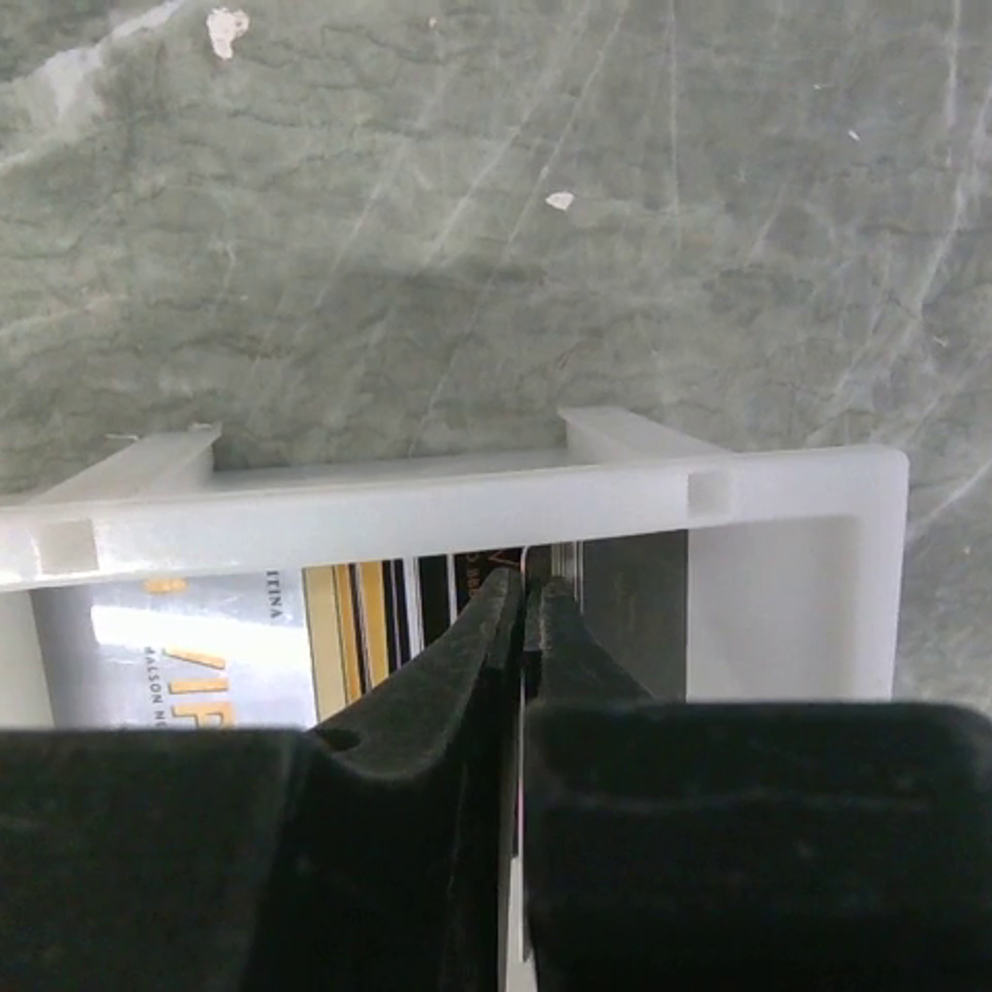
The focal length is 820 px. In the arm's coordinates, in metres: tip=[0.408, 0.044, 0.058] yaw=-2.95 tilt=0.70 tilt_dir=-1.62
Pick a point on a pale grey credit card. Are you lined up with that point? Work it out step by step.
Pale grey credit card: pixel (162, 652)
Spot straight below the gripper: (507, 516)
Error right in the picture ≈ -0.075 m
Error up in the picture ≈ -0.020 m
Picture right, in the arm's axes = (cos(yaw), sin(yaw)) = (cos(-2.95), sin(-2.95)) = (-0.982, -0.190)
Picture up, in the arm's axes = (-sin(yaw), cos(yaw)) = (0.190, -0.982)
Move = error right × picture right + error up × picture up = -0.075 × (-0.982, -0.190) + (-0.020) × (0.190, -0.982) = (0.070, 0.034) m
Goal = tip + move = (0.408, 0.044) + (0.070, 0.034) = (0.478, 0.078) m
Length of the move = √(0.070² + 0.034²) = 0.078 m
Lined up (within 0.02 m)? 0.078 ≥ 0.02, so no
